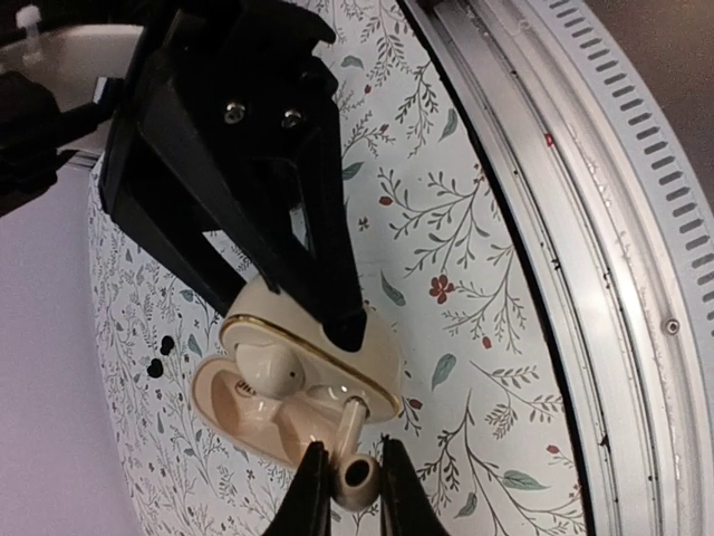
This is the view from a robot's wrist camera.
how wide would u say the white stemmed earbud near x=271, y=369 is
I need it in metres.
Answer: 0.016
